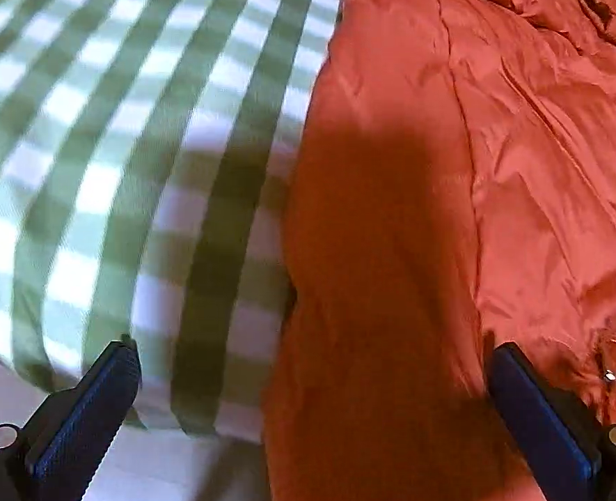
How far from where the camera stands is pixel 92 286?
0.12m

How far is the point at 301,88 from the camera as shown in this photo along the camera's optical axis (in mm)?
168

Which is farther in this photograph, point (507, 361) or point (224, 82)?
point (224, 82)

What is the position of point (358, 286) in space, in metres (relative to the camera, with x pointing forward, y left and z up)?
(0.121, -0.014, -0.010)

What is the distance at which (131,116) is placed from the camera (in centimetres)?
14.0

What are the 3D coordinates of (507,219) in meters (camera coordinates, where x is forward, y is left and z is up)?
(0.140, -0.071, 0.010)

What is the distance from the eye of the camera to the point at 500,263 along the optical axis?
133 mm

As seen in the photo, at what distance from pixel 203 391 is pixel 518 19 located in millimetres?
238

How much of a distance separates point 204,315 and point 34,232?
0.06 metres

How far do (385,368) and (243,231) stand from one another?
61 millimetres

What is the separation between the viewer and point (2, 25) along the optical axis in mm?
137

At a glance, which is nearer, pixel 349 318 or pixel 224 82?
pixel 349 318

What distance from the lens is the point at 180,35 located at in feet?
0.53

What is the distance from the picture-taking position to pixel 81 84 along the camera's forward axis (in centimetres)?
14.1

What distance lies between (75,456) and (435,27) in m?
0.20

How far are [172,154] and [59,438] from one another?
0.10 m

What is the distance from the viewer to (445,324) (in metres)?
0.12

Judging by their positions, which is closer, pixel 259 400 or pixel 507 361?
pixel 507 361

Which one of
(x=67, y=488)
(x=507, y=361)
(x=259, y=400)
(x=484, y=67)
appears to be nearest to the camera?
(x=67, y=488)

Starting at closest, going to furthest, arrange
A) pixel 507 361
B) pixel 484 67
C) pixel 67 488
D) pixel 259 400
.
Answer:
1. pixel 67 488
2. pixel 507 361
3. pixel 259 400
4. pixel 484 67

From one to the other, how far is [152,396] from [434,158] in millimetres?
122

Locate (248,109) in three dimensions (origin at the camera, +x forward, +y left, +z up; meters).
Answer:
(0.153, 0.022, 0.053)

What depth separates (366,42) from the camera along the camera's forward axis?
0.507 feet
